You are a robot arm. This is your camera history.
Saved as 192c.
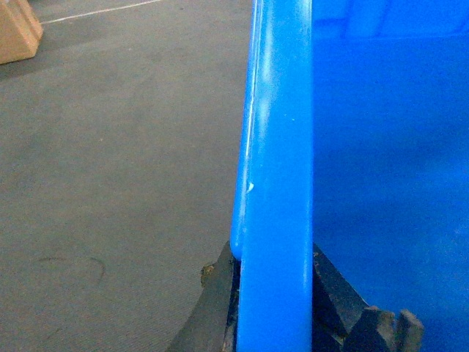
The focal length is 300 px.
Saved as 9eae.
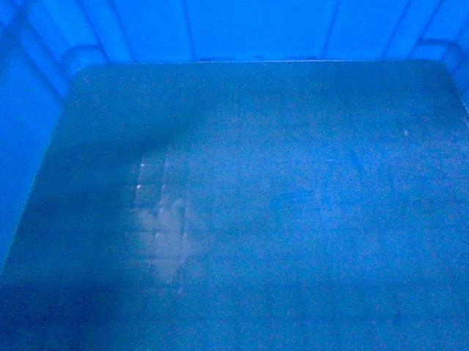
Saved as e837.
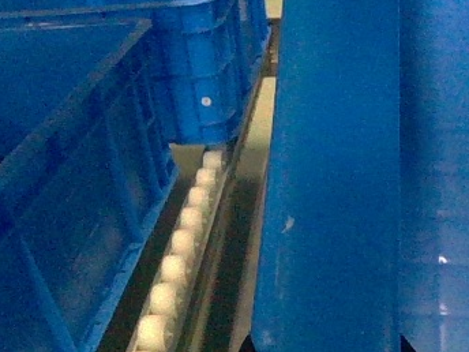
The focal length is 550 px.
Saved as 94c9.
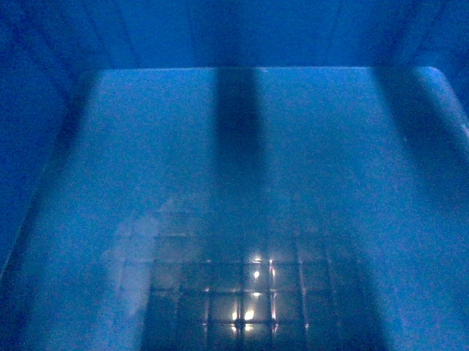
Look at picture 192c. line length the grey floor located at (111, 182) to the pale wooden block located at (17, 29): 65 centimeters
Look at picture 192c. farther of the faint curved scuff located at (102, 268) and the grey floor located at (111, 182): the grey floor
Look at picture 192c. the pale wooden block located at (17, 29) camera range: 80 centimeters
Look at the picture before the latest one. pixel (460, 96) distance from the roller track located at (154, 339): 28 centimeters
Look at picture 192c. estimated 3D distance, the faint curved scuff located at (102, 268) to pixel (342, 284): 37 centimeters
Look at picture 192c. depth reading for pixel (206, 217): 41 centimeters
